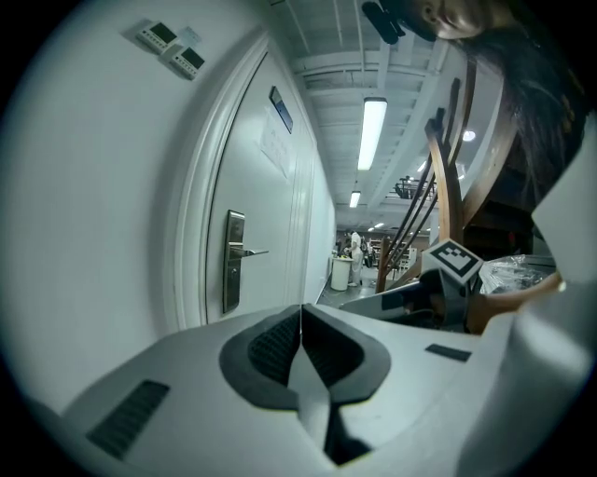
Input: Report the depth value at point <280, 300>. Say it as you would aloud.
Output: thirty-two inches
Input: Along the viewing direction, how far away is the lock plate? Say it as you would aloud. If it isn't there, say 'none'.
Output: sixteen inches
